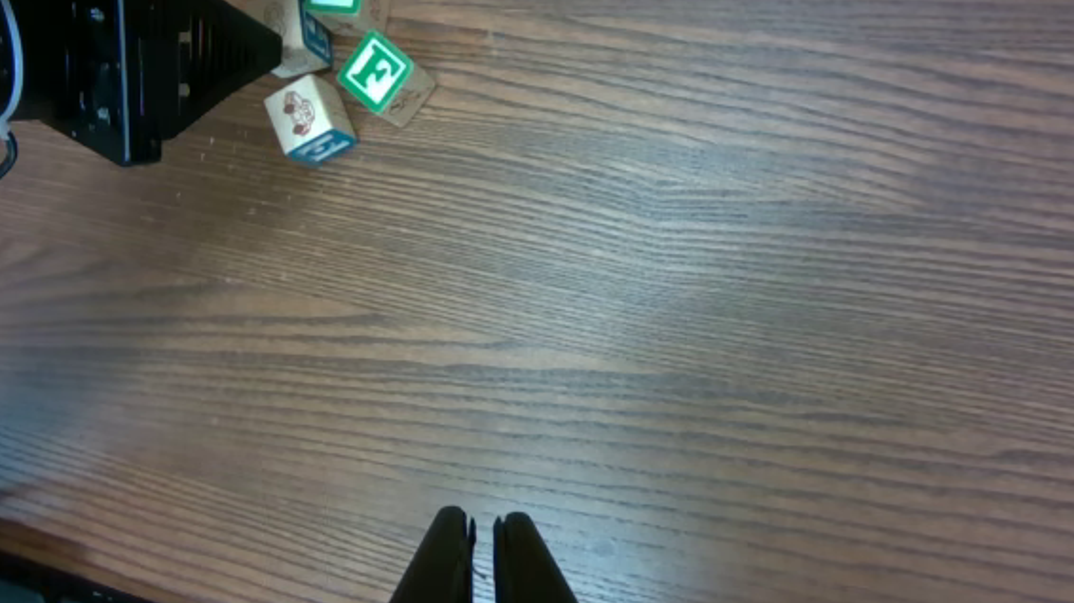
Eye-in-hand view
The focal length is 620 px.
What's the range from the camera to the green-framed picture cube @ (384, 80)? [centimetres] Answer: 29.2
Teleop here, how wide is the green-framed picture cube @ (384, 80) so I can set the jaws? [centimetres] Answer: 4.0
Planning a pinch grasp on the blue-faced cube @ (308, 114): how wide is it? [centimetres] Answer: 3.6
